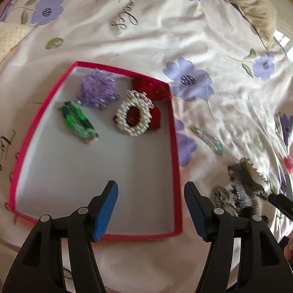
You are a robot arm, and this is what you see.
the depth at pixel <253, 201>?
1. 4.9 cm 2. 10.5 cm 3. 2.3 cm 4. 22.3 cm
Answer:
4
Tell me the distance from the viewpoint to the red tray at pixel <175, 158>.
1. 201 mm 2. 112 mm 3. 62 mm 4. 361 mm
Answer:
1
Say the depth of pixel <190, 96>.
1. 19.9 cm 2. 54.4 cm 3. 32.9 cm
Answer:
3
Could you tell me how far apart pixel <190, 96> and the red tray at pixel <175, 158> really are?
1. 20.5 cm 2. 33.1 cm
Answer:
1
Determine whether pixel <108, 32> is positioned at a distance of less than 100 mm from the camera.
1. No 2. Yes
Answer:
1
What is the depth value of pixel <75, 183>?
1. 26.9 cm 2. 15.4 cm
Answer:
2
